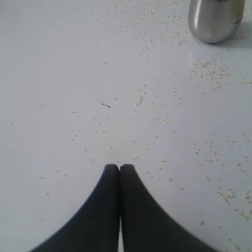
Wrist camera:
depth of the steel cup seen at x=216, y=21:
0.354 m
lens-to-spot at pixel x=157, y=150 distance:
0.276 m
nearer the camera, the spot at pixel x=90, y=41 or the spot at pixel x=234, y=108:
The spot at pixel x=234, y=108
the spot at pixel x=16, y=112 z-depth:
0.329 m
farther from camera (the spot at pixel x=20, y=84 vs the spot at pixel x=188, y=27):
The spot at pixel x=188, y=27
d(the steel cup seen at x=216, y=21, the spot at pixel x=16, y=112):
0.293 m
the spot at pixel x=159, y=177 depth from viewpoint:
0.256 m
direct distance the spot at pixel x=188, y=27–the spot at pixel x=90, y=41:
0.164 m
